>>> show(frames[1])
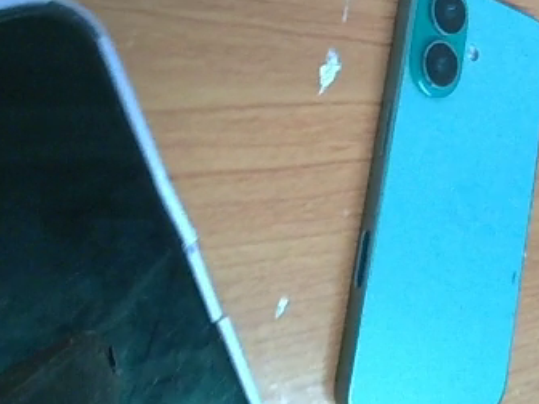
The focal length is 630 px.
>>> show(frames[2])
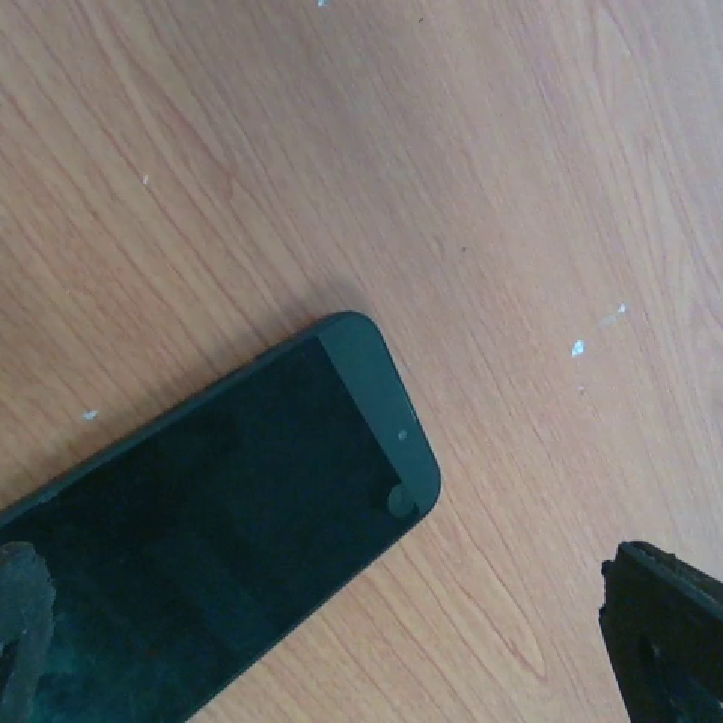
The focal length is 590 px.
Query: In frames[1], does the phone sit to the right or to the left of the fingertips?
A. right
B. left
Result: A
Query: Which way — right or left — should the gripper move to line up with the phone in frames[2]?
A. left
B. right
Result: A
